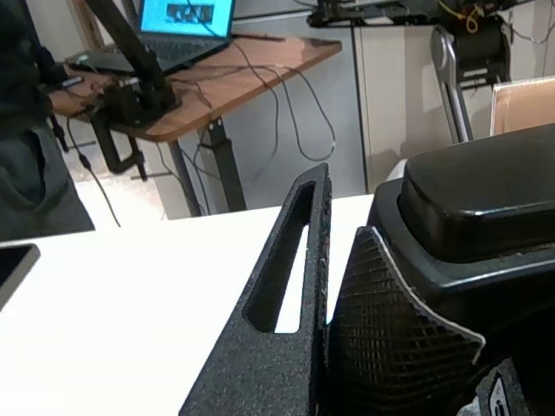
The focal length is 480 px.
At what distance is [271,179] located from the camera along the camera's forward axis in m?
1.805

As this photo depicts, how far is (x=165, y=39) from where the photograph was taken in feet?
4.106

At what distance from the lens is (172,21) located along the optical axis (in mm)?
1274

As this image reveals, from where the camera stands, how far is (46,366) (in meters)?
0.343

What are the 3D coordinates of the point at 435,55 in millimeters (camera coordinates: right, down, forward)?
(433, -418, 1278)

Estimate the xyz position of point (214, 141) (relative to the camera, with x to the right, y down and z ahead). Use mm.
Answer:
(-154, -171, 1275)

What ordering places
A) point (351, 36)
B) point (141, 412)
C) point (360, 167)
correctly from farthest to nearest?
point (360, 167) > point (351, 36) > point (141, 412)

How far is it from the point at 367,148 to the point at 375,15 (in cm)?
68.3

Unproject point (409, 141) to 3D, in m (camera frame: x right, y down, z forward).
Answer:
(0.501, -0.254, 1.792)

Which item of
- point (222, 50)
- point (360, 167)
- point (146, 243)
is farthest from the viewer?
point (360, 167)

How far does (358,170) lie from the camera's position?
1841 millimetres

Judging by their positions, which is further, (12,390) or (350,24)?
(350,24)

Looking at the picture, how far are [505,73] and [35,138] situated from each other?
111.2 cm

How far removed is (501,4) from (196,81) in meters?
0.755

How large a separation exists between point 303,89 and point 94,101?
87.7 cm

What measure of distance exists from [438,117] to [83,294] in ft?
5.173

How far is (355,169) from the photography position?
1.841 metres

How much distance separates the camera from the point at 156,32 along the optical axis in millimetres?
1300

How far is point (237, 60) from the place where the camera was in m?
1.096

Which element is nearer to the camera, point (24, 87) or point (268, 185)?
point (24, 87)

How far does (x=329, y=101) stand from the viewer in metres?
1.677

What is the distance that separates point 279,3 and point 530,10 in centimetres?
76.8

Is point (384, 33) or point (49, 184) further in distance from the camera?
point (384, 33)
